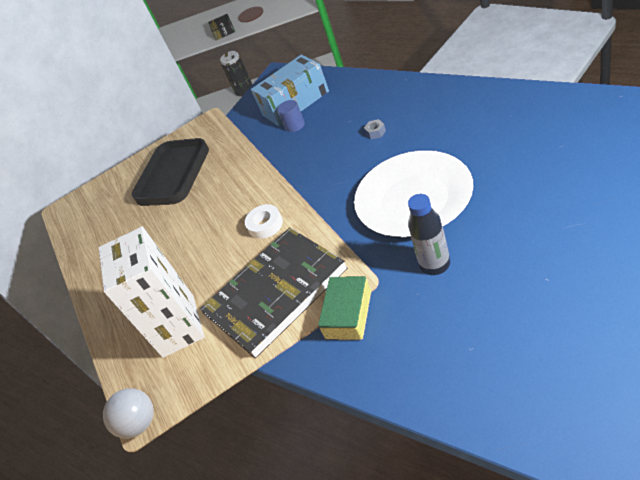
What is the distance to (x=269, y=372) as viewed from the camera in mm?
898

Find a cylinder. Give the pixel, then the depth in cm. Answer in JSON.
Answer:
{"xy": [291, 115], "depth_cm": 122.8}

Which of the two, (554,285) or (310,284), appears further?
(310,284)

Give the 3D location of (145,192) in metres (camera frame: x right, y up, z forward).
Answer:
(-0.344, 0.094, 1.260)

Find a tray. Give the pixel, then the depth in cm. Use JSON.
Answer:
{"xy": [170, 172], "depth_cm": 128.0}

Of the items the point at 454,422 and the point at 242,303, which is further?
the point at 242,303

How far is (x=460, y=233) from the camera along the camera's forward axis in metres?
0.96

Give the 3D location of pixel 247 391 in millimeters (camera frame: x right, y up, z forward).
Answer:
(-215, -449, 1892)

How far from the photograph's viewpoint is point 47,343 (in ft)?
7.47

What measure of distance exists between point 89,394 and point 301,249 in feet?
4.47

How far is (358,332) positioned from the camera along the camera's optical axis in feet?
2.86

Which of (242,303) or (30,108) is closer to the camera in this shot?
(242,303)

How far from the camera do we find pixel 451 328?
2.814 feet

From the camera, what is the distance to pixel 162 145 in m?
1.33

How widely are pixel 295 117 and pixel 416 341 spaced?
1.829 feet

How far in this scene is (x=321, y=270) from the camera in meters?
0.97

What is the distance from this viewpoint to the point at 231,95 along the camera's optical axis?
2407 millimetres

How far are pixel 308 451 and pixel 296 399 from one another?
0.539ft

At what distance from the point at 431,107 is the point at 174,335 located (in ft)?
2.03
